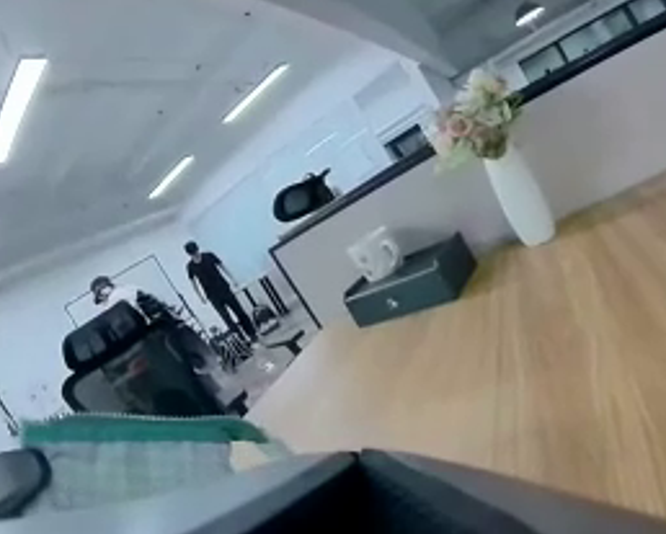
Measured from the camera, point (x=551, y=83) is 60.0 cm away.
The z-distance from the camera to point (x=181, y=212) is 582.3 cm.
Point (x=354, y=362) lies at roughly 64.2 cm from the camera.
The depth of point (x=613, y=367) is 28.0 cm.
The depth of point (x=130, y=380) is 137.2 cm.
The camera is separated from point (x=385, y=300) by 71.8 cm.
